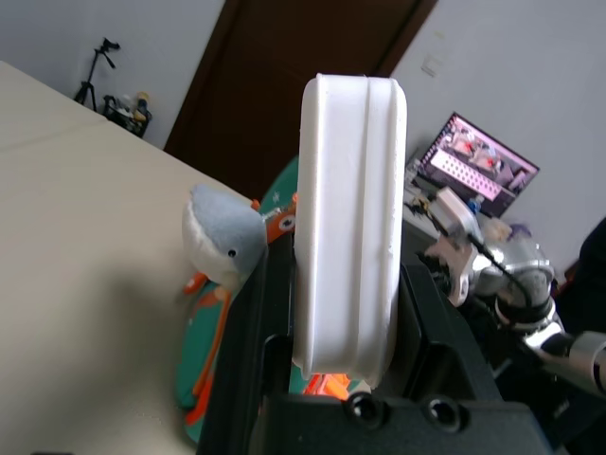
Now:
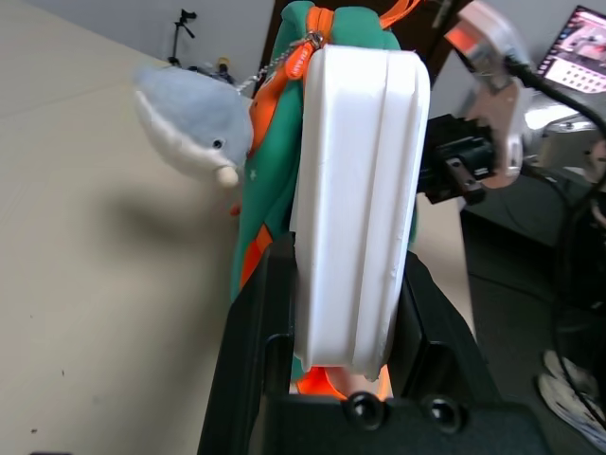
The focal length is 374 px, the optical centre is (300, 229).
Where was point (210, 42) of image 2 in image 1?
[132, 75]
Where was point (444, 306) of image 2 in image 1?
on the gripper
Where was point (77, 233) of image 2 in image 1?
[30, 301]
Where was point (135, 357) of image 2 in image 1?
[99, 433]
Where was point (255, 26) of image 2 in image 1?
[181, 70]
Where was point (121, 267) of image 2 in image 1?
[78, 338]
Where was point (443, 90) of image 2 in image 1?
hidden
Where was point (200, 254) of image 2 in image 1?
[153, 324]
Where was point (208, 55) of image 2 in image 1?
[128, 88]
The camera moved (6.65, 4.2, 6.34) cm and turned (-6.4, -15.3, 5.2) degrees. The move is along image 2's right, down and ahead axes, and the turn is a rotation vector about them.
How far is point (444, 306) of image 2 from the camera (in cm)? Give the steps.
In image 1: it moves with the camera, so can't triangulate
Estimated depth: about 9.4 cm
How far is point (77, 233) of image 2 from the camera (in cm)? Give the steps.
In image 1: (30, 301)
Lens distortion: small
Without the rotation = (30, 301) rotated by (6.4, 15.3, -5.2) degrees = (167, 268)
Disparity in x = 167 - 77 = 90 px
Pixels from centre = 167 - 300 = -133 px
Depth = (focal length * move right - pixels from centre * move ahead) / disparity = (374 * 6.65 - (-133) * 6.34) / 90 = (2487.1 - (-843.22)) / 90 = 3330.32 / 90 = 37.0 cm
